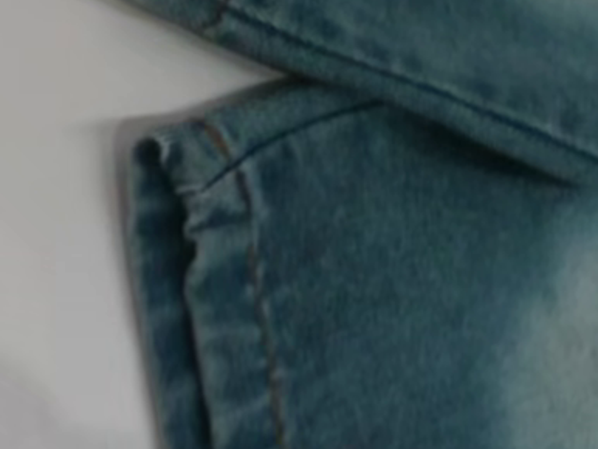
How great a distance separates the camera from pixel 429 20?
228 millimetres

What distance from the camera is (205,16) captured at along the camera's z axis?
18.4 centimetres

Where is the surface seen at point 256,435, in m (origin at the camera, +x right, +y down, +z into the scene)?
(-0.008, 0.040, 0.180)

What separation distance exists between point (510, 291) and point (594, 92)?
5.7 centimetres

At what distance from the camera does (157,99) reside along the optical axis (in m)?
0.184

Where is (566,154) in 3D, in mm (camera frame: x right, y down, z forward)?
(67, -18, 233)

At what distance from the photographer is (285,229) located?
0.191 m

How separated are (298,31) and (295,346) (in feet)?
0.210

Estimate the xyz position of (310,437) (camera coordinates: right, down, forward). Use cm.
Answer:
(0.2, 4.3, 18.9)

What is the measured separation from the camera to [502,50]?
0.242 m

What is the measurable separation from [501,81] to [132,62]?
0.092 metres

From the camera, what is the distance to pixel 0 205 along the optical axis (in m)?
0.162

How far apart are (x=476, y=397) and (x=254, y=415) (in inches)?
2.54

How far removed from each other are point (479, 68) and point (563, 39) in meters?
0.052

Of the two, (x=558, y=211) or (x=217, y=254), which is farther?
(x=558, y=211)

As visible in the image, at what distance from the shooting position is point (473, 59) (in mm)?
230

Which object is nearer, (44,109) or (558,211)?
(44,109)

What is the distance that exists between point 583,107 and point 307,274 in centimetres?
9.1

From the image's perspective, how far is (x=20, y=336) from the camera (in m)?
0.161

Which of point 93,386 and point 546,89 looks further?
point 546,89

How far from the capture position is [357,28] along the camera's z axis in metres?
0.206
